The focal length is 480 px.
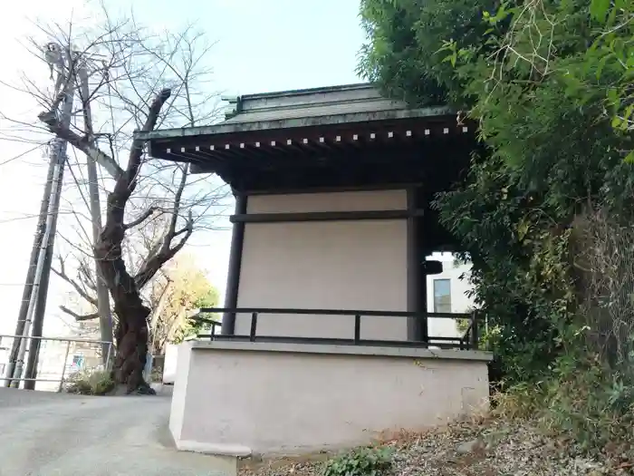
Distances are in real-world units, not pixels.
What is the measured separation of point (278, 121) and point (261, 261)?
1.86m

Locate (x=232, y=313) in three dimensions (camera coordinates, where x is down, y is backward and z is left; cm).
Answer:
(87, -550, 98)

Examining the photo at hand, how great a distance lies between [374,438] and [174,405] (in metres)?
2.48

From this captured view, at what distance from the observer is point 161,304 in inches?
663

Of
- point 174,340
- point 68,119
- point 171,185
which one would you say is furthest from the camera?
point 174,340

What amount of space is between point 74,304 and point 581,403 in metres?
19.0

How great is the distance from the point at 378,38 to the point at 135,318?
646cm

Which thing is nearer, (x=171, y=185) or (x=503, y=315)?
(x=503, y=315)

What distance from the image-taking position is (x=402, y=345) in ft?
16.4

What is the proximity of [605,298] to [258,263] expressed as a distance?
155 inches

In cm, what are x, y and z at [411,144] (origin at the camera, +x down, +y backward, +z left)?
(-106, -542, -108)

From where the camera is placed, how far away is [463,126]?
4746 millimetres

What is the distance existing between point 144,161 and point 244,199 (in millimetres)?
3307

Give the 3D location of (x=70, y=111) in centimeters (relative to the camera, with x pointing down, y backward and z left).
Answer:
(-221, -837, 433)

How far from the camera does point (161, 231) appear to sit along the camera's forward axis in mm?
13023

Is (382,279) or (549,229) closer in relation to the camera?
(549,229)

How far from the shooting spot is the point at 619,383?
3.11 meters

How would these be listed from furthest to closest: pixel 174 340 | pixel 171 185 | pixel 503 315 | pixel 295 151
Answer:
1. pixel 174 340
2. pixel 171 185
3. pixel 295 151
4. pixel 503 315

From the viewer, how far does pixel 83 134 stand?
8477 millimetres

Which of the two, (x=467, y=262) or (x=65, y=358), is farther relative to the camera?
(x=65, y=358)

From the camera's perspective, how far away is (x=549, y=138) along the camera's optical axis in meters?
3.38

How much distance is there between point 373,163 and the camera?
19.3ft

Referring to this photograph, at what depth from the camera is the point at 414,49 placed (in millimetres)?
5742
